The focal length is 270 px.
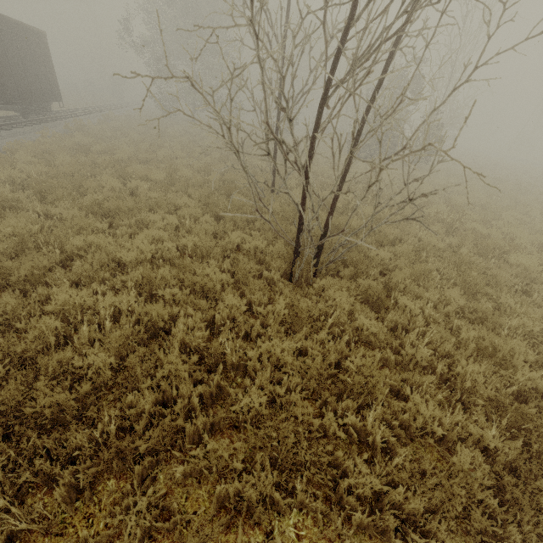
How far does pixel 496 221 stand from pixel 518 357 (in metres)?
8.45

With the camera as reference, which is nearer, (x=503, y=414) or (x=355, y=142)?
(x=503, y=414)

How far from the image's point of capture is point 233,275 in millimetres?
5793

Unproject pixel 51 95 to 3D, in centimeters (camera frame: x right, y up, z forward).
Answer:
(-1400, 1120, 1727)

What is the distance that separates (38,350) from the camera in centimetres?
353

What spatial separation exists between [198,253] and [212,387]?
338 centimetres

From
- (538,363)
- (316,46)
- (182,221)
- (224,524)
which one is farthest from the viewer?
(316,46)

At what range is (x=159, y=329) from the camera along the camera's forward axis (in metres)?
4.22

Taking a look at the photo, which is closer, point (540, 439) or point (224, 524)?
point (224, 524)

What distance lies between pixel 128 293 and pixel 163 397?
2.17 metres

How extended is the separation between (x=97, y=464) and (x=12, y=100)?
19.0 meters

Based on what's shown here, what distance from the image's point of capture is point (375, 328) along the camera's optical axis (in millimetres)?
4320

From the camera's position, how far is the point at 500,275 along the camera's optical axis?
6145 mm

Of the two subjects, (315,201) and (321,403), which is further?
(315,201)

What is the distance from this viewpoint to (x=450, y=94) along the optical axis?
433 centimetres

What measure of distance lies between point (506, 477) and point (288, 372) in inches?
92.8

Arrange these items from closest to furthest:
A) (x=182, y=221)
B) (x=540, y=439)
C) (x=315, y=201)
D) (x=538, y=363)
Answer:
1. (x=540, y=439)
2. (x=538, y=363)
3. (x=182, y=221)
4. (x=315, y=201)

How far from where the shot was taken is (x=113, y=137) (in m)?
16.7

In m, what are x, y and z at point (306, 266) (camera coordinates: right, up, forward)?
(0.73, 0.10, 5.60)

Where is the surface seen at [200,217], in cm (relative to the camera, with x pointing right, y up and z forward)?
(-191, 145, 732)

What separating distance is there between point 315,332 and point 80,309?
3.66m

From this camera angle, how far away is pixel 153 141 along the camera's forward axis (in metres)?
16.5
